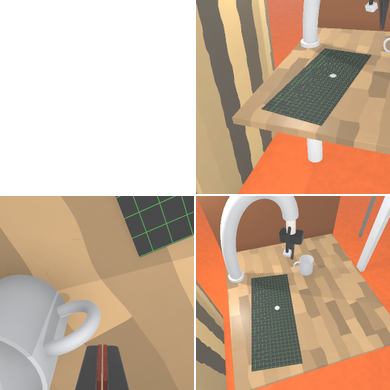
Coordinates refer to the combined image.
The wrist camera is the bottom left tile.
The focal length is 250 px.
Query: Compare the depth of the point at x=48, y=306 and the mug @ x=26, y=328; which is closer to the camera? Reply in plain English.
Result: Of the point at x=48, y=306 and the mug @ x=26, y=328, the lower depth value goes to the mug @ x=26, y=328.
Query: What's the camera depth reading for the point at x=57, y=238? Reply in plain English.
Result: The distance from the camera to the point at x=57, y=238 comes out to 8.2 inches.
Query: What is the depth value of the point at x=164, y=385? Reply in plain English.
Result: Judging by eye, the point at x=164, y=385 is 10.6 inches from the camera.
